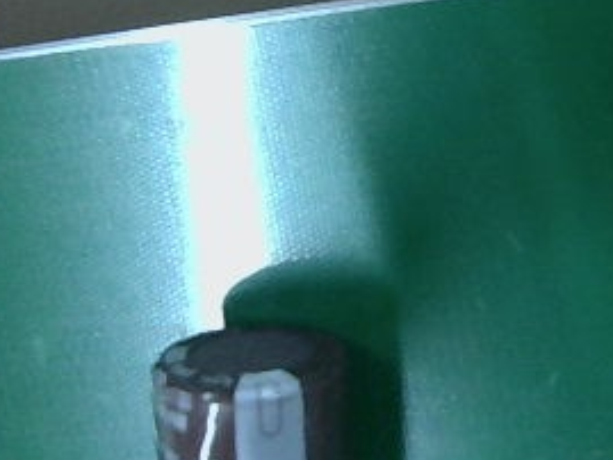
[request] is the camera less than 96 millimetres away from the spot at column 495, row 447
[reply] no
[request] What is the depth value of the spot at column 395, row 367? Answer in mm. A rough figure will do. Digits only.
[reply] 183
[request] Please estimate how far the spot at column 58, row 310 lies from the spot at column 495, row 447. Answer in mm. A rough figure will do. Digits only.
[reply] 82
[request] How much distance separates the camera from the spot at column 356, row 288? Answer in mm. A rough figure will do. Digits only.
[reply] 181
